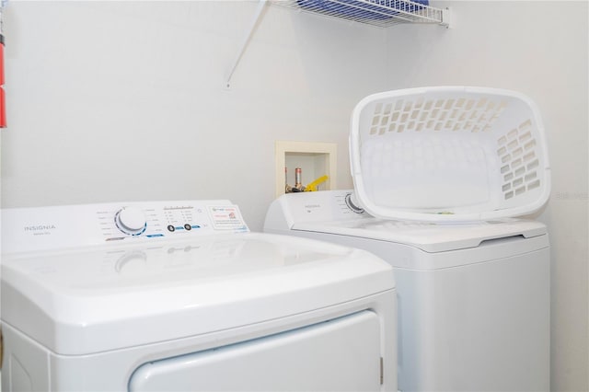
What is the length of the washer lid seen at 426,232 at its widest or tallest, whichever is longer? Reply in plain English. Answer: Roughly 2.2 feet.
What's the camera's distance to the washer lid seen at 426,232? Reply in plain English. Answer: Around 5.9 feet.
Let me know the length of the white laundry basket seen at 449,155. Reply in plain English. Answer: Approximately 2.0 feet.
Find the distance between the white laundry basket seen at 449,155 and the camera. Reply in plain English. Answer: About 7.0 feet.
